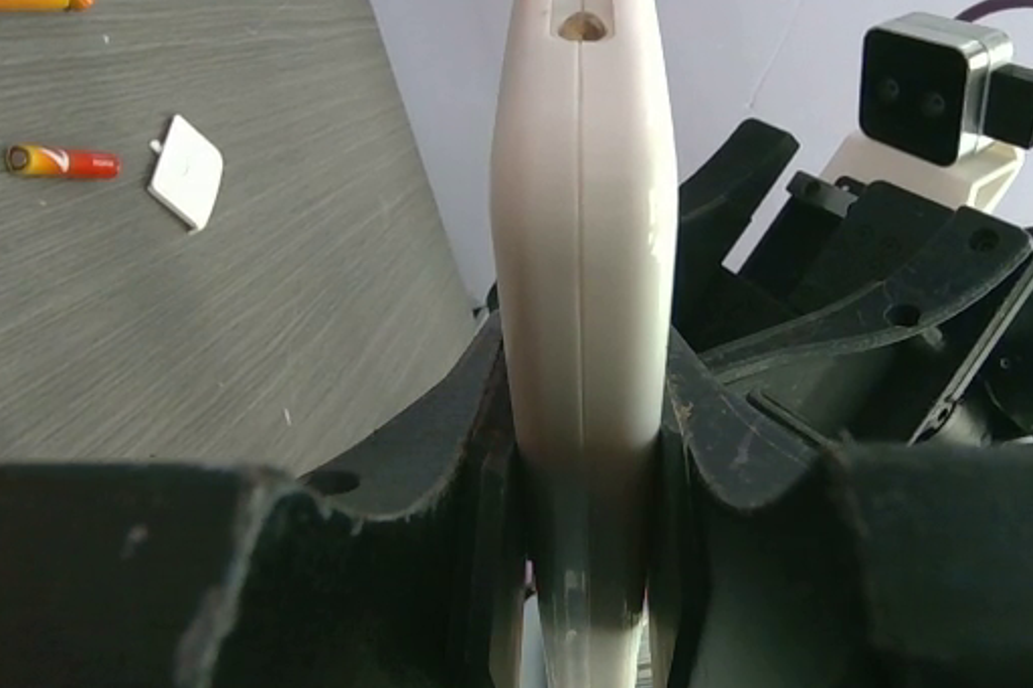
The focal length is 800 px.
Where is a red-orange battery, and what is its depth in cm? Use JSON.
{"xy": [27, 158], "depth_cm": 26.7}
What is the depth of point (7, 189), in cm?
26.4
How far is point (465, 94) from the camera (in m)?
0.74
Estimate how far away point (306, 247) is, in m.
0.46
